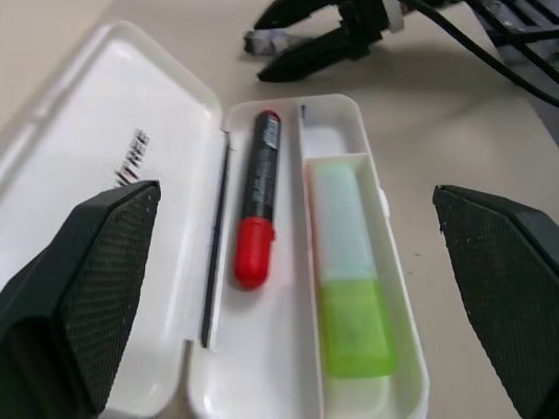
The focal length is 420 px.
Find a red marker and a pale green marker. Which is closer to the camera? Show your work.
Red marker: at (255, 231), depth: about 20.6 cm
Pale green marker: at (357, 345), depth: about 16.2 cm
Depths: 16.2 < 20.6
Closer: pale green marker
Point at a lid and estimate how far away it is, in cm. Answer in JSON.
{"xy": [125, 116], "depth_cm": 21.5}
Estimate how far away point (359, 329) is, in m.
0.165
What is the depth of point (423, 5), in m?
0.268
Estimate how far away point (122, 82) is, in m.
0.228
